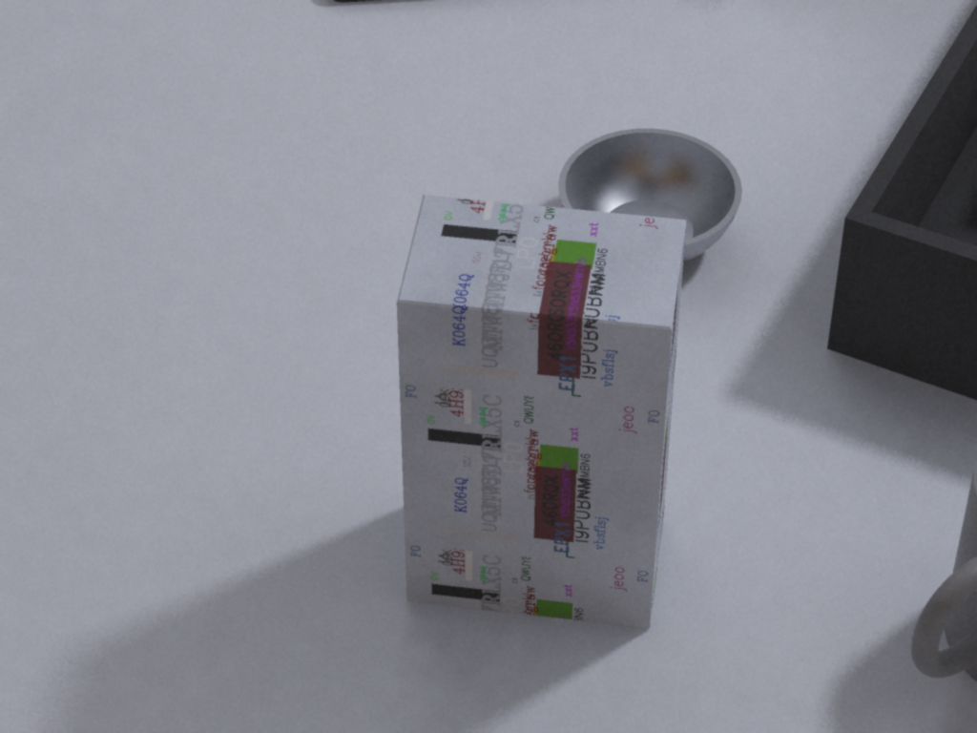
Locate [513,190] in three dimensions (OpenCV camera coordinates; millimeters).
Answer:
(12, -81, 1140)

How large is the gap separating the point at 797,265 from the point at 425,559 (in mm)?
254

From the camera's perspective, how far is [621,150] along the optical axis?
1.12 metres

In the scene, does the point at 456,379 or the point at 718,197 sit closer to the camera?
the point at 456,379

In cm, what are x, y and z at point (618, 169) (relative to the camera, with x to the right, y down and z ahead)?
(5.9, -8.9, 112.8)

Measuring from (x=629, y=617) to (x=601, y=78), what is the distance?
1.110 feet

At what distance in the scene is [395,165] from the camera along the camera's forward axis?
1.15 meters

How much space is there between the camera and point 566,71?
120.2cm

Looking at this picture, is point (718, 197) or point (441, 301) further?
point (718, 197)

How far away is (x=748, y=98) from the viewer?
118.7 cm

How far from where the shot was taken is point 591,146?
1.12 meters

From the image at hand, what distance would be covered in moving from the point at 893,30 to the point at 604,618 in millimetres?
406

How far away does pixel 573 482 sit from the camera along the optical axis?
35.62 inches

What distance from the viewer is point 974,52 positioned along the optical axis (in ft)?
3.62

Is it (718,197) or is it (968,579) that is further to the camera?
(718,197)

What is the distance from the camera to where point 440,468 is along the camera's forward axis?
0.91 meters

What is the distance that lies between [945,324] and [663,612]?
17.6 cm
